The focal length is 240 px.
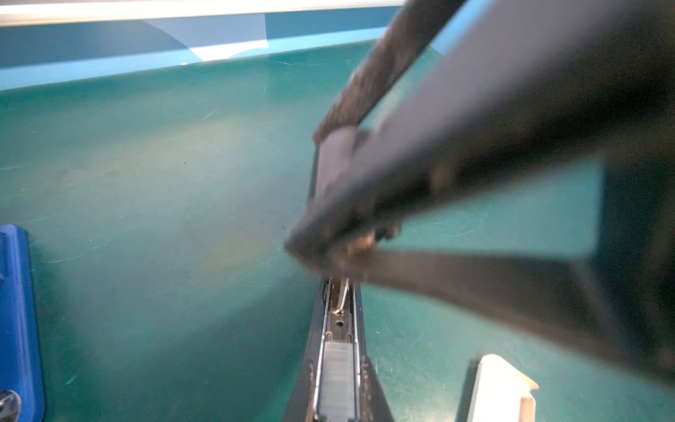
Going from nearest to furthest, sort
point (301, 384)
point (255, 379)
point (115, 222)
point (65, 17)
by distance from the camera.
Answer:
1. point (301, 384)
2. point (255, 379)
3. point (115, 222)
4. point (65, 17)

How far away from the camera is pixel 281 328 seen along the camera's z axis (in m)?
0.176

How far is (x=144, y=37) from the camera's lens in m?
0.305

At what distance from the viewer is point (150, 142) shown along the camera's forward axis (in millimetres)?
253

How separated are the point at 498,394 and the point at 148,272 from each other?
0.917 ft

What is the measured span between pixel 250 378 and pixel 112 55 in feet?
1.293

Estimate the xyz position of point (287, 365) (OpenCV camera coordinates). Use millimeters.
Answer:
(-32, 91, 165)

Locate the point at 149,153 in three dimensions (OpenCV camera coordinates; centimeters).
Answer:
(-19.1, -7.0, 24.5)

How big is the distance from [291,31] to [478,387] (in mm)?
525

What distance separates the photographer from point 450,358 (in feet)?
0.608

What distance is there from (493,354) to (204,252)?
251 millimetres

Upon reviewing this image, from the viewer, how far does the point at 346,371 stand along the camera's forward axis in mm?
76

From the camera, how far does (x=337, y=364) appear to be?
7.7 cm

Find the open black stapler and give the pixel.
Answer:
(341,321)

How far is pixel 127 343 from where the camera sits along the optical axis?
0.512 ft

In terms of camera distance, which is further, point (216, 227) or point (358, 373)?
point (216, 227)

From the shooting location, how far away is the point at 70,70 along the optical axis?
28.1 cm

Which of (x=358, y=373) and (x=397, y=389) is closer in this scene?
(x=358, y=373)
